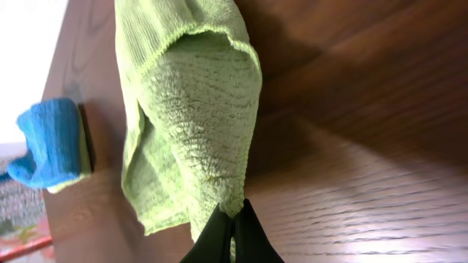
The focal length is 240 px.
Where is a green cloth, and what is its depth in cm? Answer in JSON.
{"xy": [187, 59], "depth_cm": 11.9}
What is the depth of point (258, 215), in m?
0.17
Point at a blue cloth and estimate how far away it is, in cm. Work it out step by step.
Pixel: (47, 167)
Opposite edges: (42, 102), (43, 187)
Size in the image = √((43 - 42)² + (187 - 102)²) = 85 px
Actual size ≈ 14.1 cm
Depth = focal length × actual size / size in the image = 240 × 14.1 / 85 = 39.8 cm
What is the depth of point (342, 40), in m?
0.12
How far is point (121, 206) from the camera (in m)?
0.33
